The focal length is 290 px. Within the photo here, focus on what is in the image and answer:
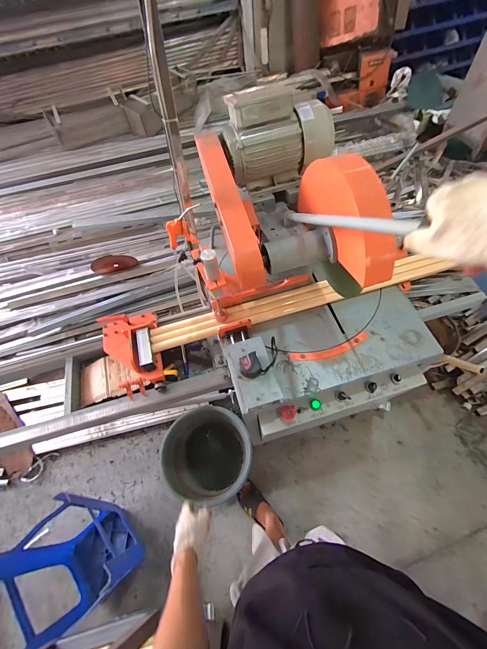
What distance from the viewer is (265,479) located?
4.634 feet

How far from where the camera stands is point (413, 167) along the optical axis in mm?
2075

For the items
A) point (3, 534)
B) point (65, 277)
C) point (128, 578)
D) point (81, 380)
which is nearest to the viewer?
point (81, 380)

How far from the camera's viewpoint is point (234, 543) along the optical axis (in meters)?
1.302

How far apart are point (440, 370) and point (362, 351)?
3.175 ft

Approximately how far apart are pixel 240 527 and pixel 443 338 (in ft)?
4.235

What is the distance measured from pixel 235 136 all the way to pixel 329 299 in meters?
0.566

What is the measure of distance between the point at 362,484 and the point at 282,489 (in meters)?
0.365

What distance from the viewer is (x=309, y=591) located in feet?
1.060

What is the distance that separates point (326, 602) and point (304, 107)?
1068mm

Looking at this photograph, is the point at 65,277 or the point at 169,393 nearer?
the point at 169,393

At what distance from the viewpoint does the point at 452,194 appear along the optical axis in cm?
27.4

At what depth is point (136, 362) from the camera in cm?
89.1

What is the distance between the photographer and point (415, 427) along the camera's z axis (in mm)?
1492

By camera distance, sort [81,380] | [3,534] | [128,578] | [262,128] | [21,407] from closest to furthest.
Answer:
[262,128]
[81,380]
[128,578]
[3,534]
[21,407]

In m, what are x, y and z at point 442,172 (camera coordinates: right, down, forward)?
(1.368, -1.048, 2.030)

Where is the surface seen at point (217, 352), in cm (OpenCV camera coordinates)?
(-8.7, 9.2, 99.0)

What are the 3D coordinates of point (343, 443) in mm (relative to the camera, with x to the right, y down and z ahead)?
(487, 580, 1429)

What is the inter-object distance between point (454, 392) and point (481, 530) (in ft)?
1.939

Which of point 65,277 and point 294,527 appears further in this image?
point 65,277

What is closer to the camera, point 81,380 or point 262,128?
point 262,128

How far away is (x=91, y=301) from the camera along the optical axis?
1808 mm

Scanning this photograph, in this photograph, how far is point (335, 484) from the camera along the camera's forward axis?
134.6 centimetres
